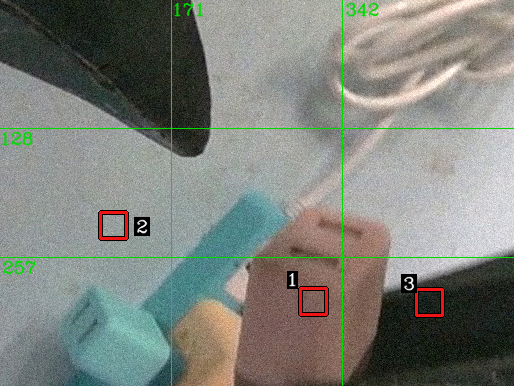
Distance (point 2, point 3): 20.5cm.
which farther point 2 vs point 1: Point 2.
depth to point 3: 21.6cm.
